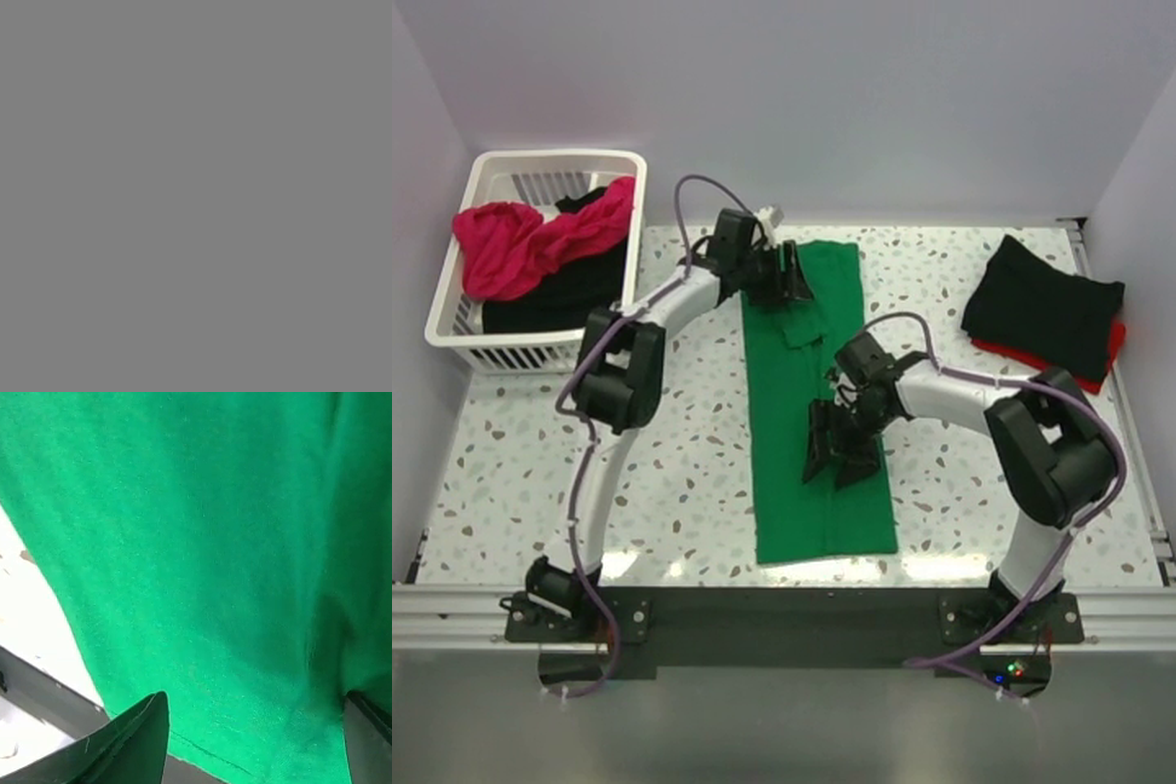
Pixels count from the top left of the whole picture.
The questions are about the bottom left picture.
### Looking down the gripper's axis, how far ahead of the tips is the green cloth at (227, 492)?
It's 1.9cm.

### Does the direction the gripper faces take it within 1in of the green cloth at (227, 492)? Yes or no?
No

